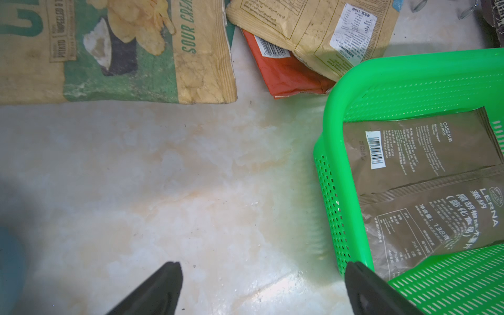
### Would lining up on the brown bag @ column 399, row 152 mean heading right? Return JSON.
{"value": true}

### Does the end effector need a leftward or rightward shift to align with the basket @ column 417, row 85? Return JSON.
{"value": "right"}

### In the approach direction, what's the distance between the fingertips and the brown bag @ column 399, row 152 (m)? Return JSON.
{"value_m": 0.168}

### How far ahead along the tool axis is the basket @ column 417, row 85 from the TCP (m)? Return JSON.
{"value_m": 0.136}

